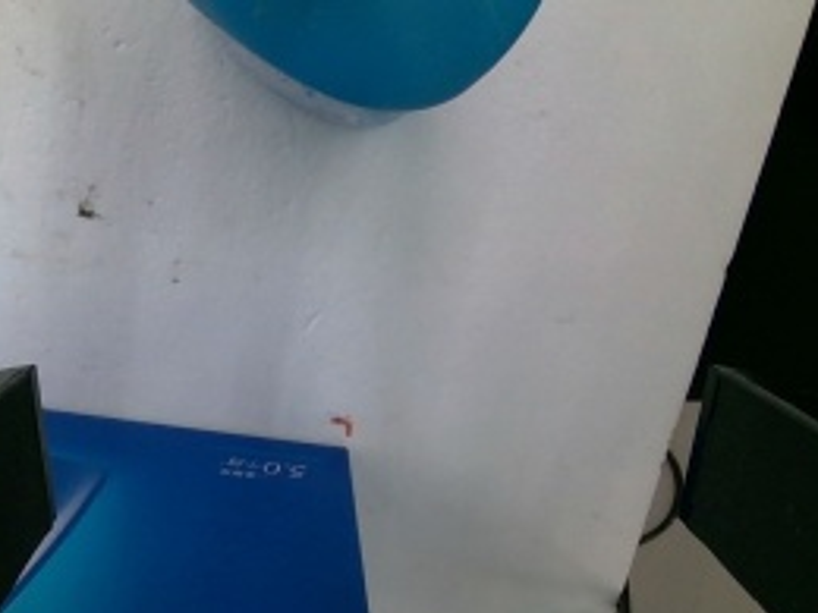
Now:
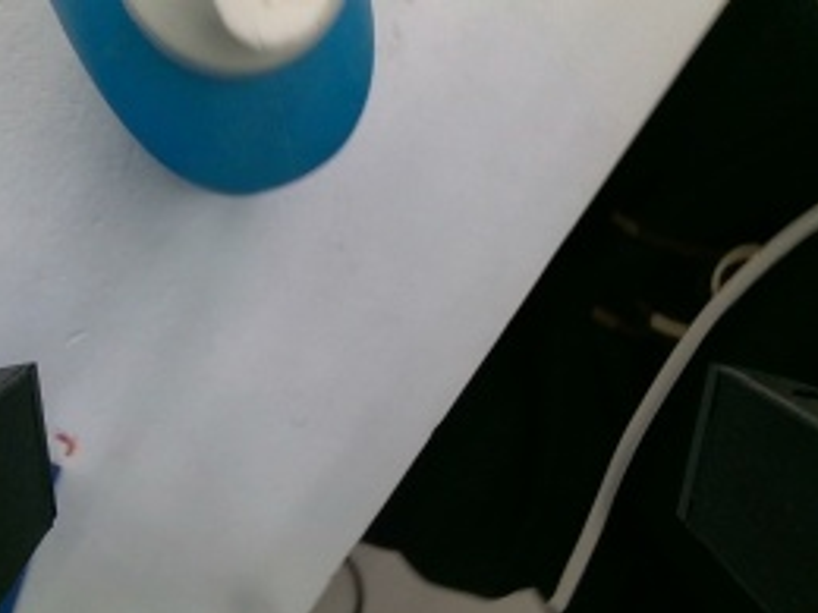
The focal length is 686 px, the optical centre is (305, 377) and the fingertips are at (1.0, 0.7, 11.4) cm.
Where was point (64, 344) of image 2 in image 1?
[304, 332]
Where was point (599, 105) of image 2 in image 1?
out of view
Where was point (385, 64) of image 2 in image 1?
out of view
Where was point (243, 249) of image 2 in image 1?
[441, 165]
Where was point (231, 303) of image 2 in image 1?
[448, 225]
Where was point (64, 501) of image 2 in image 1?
[360, 479]
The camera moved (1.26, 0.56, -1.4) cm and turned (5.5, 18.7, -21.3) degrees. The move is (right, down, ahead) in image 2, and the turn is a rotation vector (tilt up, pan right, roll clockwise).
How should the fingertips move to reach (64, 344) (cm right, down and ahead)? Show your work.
In image 1: (304, 332)
Lens distortion: small, but the shift is too small to rely on once the turn is undone
Estimated depth ≈ 28.3 cm
Right of the camera = (x - centre x) × depth / focal length = (64 - 305) × 28.3 / 686 = -9.9 cm
Down from the camera = (y - centre y) × depth / focal length = (344 - 377) × 28.3 / 686 = -1.4 cm
From the fingertips = (right, down, depth) - fingertips = (-9.9, -1.4, 28.3) - (1.0, 0.7, 11.4) = (-10.9, -2.1, 16.9) cm
Would the fingertips close on that exact spot? no
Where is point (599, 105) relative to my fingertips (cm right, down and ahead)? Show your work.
In image 1: out of view, so can't triangulate
Estimated depth ≈ 29.9 cm
Right of the camera ≈ 12.9 cm
Down from the camera ≈ -12.0 cm
From the fingertips = (right, down, depth) - fingertips = (12.9, -12.0, 29.9) - (1.0, 0.7, 11.4) = (11.9, -12.7, 18.5) cm
Would the fingertips close on that exact spot? no
